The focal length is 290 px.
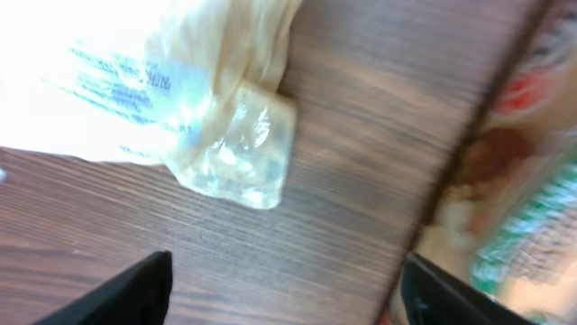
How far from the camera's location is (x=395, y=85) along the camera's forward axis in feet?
0.453

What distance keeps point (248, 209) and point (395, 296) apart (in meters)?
0.108

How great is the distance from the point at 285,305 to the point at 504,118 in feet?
0.542

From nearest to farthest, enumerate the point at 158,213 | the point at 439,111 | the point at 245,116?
1. the point at 245,116
2. the point at 439,111
3. the point at 158,213

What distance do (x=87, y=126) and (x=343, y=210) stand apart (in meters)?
0.132

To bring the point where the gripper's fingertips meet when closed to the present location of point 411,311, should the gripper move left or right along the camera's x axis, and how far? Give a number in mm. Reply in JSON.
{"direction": "right", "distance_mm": 38}

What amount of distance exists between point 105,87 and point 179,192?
71mm

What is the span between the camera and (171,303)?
0.199m

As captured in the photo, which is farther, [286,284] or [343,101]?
[286,284]

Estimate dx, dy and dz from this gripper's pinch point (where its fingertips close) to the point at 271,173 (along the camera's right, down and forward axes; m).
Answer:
(-0.006, -0.029, 0.039)

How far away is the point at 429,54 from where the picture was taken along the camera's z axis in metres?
0.132

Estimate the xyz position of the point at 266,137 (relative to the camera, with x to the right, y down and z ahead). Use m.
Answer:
(-0.008, -0.010, 0.126)

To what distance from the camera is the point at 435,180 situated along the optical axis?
15.5 cm

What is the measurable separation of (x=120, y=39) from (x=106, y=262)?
0.484ft

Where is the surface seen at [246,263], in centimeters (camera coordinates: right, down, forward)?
(-2.5, 6.3, 18.2)

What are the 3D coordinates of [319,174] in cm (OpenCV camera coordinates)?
(1.8, 0.7, 15.7)

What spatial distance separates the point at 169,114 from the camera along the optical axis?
11.5 cm

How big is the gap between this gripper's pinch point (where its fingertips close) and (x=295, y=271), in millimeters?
94

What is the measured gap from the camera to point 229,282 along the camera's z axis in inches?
7.42

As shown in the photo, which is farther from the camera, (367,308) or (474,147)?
(367,308)

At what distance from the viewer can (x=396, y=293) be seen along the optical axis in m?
0.182

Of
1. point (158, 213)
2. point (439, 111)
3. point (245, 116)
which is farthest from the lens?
point (158, 213)

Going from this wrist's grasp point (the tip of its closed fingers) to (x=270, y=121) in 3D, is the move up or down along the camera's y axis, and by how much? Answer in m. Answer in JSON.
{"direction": "up", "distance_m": 0.051}

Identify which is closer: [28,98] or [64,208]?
[28,98]

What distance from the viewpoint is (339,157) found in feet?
0.501

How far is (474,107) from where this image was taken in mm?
140

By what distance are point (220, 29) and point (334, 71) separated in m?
0.055
